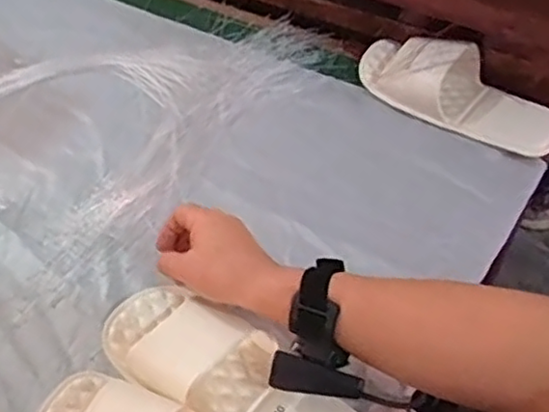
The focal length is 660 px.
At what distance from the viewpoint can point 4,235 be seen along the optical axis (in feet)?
2.19

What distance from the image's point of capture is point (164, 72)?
0.83 meters

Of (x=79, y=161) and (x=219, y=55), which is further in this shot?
(x=219, y=55)

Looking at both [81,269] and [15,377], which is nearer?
[15,377]

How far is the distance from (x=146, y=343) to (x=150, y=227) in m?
0.15

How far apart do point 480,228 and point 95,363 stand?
398mm

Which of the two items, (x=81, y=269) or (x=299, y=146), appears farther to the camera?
(x=299, y=146)

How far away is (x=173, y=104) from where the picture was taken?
792 mm

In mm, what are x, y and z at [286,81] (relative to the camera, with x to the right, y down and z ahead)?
(12, -153, 832)

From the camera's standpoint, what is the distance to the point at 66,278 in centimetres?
63.3

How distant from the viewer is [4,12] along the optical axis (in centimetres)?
101.8

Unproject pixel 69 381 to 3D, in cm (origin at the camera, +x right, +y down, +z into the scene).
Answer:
(-17.6, 15.1, 54.6)

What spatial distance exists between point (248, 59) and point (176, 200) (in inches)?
9.79

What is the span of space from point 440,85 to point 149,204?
35.0 cm

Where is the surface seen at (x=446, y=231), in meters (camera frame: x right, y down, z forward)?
(0.167, 0.026, 0.676)

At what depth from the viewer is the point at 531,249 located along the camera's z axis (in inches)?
58.88

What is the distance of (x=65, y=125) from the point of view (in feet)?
2.58

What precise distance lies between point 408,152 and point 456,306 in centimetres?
33.1

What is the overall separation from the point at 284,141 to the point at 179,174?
12.6 cm

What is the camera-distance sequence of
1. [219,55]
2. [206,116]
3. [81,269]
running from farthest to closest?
[219,55] → [206,116] → [81,269]

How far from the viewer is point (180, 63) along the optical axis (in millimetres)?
844

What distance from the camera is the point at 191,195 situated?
27.78 inches

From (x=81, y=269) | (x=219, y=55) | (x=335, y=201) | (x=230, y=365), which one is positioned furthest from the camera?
(x=219, y=55)
